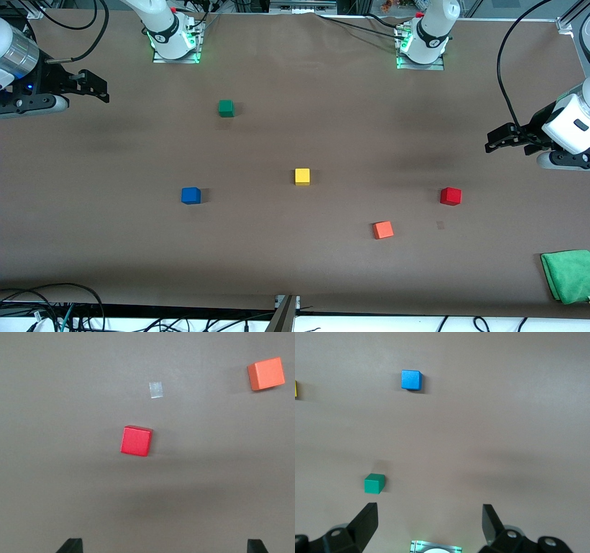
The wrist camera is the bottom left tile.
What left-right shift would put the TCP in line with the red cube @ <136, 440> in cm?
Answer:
7.5 left
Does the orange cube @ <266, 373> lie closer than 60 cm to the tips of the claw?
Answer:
Yes
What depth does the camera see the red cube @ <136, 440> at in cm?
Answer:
50.8
